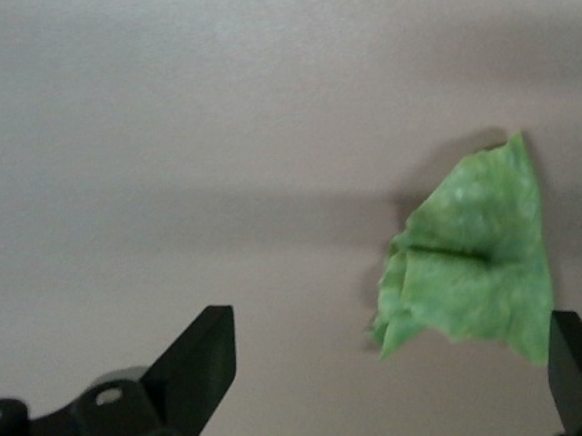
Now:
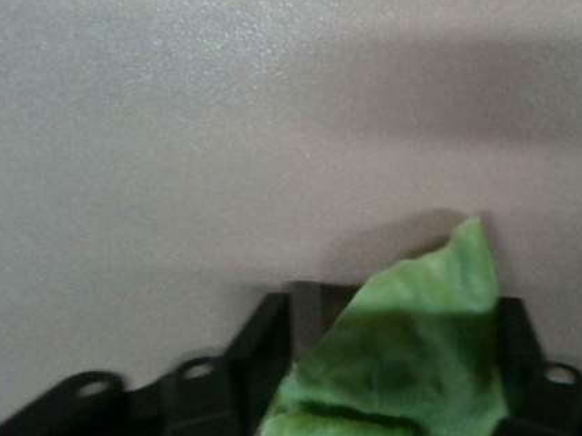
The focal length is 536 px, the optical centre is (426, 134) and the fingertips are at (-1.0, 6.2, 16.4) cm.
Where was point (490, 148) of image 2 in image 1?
[526, 88]
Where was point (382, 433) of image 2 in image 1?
[463, 258]
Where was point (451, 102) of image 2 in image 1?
[501, 62]
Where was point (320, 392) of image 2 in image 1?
[424, 239]
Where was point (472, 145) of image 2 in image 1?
[514, 87]
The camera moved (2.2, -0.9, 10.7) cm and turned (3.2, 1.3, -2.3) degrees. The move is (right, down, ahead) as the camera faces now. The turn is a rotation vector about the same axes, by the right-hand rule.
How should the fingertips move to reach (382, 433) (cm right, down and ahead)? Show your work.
Match in image 1: (463, 258)
Lens distortion: small
Without the rotation = (463, 258) rotated by (-3.2, -1.3, 2.3) degrees = (446, 291)
Shift in y = 291 - 433 = -142 px
Pixels from centre = 291 - 134 = 157 px
Depth = (focal length * move down - pixels from centre * move ahead) / shift = (536 * (-0.9) - 157 * 10.7) / (-142) = (-482.4 - 1679.9) / (-142) = -2162.3 / (-142) = 15.2 cm
Right of the camera = (x - centre x) * depth / focal length = (382 - 426) * 15.2 / 536 = -1.2 cm
Down from the camera = (y - centre y) * depth / focal length = (433 - 134) * 15.2 / 536 = 8.5 cm
From the fingertips = (right, down, depth) - fingertips = (-1.2, 8.5, 15.2) - (-1.0, 6.2, 16.4) = (-0.2, 2.3, -1.2) cm
Is that point where the fingertips would close? no
